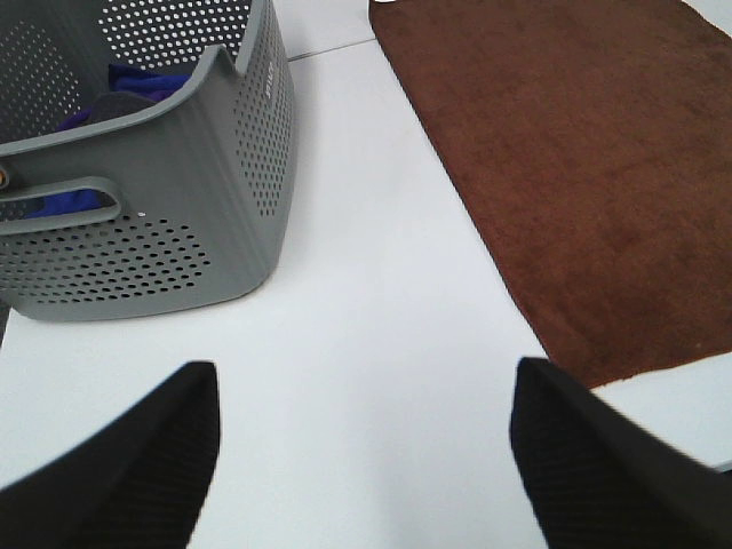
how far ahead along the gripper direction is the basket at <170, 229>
It's 25.9 cm.
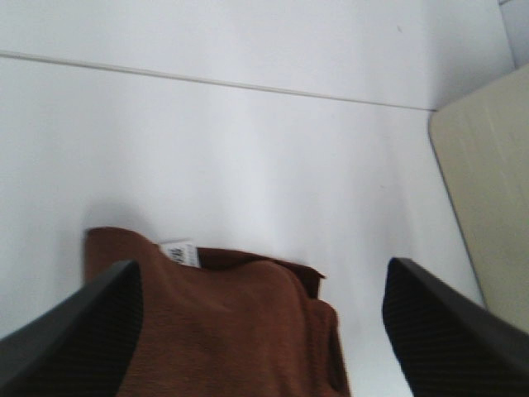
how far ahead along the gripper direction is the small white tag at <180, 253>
It's 13.2 cm.
